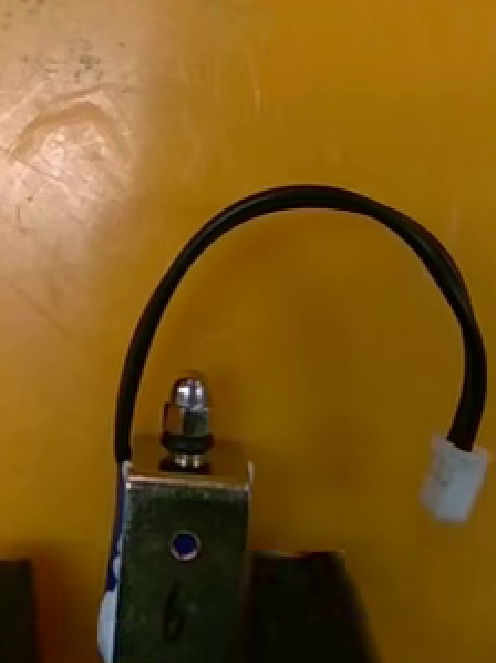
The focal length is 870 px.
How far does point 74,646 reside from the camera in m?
0.113

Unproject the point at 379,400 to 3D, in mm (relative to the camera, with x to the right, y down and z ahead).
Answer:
(16, 8, 112)

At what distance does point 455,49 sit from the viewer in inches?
4.20

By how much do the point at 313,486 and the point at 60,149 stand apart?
0.169ft

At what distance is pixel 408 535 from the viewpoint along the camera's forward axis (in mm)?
114

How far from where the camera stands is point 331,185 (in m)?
0.108

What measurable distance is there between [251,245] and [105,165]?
2.1cm

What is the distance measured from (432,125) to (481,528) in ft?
0.162

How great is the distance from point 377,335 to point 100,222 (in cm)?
3.7

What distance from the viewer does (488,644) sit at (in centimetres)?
11.7

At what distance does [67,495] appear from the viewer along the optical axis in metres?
0.111

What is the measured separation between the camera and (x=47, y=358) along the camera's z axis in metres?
0.108

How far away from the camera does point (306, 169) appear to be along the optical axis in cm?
10.7

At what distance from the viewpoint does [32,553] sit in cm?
11.1

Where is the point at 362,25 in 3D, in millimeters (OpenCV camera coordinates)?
(14, -38, 105)

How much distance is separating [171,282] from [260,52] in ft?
0.101

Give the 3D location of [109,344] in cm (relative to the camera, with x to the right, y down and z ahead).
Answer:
(-1.7, 0.2, 10.9)
